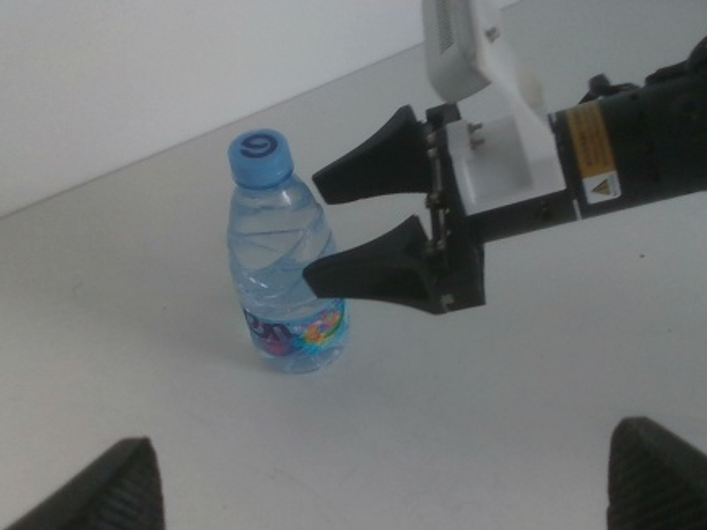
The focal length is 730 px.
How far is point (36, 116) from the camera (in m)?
0.599
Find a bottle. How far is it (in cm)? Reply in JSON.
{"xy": [283, 259], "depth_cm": 41.8}
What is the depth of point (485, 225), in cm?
34.9
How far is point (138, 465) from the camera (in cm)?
10.6
